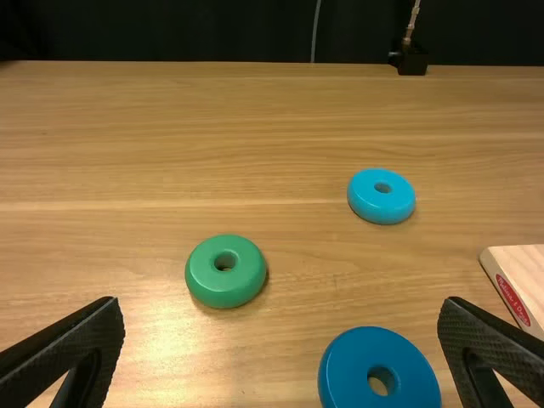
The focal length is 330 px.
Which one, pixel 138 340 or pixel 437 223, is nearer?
pixel 138 340

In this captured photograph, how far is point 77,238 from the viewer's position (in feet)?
0.89

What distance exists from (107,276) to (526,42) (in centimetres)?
76.7

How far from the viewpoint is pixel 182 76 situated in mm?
519

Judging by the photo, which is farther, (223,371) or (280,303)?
(280,303)

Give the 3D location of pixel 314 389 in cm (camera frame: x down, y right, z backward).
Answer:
(11.0, 2.3, -19.4)

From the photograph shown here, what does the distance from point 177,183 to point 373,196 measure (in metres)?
0.19

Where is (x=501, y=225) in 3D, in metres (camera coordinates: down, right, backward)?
(0.021, 0.206, -0.300)

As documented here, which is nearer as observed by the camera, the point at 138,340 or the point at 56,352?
the point at 56,352

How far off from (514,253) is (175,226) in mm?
271

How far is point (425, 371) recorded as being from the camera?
0.606 feet

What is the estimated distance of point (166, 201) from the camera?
12.14 inches

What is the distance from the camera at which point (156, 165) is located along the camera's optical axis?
1.144ft

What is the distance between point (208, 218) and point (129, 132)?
0.18 metres

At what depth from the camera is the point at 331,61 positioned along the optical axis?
0.62m

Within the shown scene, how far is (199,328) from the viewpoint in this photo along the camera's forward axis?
0.22m

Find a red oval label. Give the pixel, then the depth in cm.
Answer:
[512,299], 23.0 cm

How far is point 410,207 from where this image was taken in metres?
0.29
